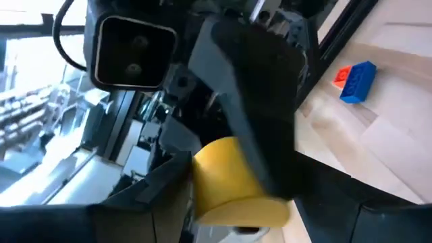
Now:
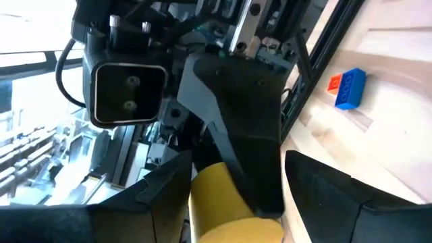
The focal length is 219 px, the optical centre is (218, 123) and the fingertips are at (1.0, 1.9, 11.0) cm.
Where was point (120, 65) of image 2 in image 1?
[128, 20]
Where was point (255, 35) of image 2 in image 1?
[279, 6]
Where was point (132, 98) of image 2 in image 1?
[137, 61]
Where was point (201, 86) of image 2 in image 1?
[218, 52]
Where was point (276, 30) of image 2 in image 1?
[302, 3]
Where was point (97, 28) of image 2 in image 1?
out of view
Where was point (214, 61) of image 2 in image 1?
[235, 26]
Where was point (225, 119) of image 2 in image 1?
[241, 91]
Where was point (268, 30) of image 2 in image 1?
[294, 2]
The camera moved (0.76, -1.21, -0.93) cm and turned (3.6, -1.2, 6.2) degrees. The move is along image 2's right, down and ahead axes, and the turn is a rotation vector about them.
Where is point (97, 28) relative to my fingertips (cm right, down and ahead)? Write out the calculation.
Match in image 1: out of view, so can't triangulate
Depth: about 17.1 cm
Right of the camera = (x - centre x) * depth / focal length = (97 - 218) * 17.1 / 219 = -9.4 cm
Down from the camera = (y - centre y) * depth / focal length = (28 - 123) * 17.1 / 219 = -7.4 cm
From the fingertips = (right, down, depth) - fingertips = (-9.4, -7.4, 17.1) - (1.0, 1.9, 11.0) = (-10.4, -9.3, 6.1) cm
Is that point where the fingertips would close? no
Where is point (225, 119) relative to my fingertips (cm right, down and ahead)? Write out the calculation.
Match in image 1: (241, 91)
Lens distortion: small
With the camera's turn undone = (241, 91) rotated by (-3.6, 1.2, -6.2) degrees = (243, 102)
Shift in x = 243 - 225 = 18 px
Pixels from centre = 243 - 218 = 25 px
Depth = (focal length * move right - pixels from centre * move ahead) / shift = (219 * 0.76 - 25 * (-0.93)) / 18 = (166.44 - (-23.25)) / 18 = 189.69 / 18 = 10.5 cm
Right of the camera = (x - centre x) * depth / focal length = (225 - 218) * 10.5 / 219 = 0.3 cm
Down from the camera = (y - centre y) * depth / focal length = (119 - 123) * 10.5 / 219 = -0.2 cm
From the fingertips = (right, down, depth) - fingertips = (0.3, -0.2, 10.5) - (1.0, 1.9, 11.0) = (-0.7, -2.1, -0.5) cm
Is that point where the fingertips would close? no
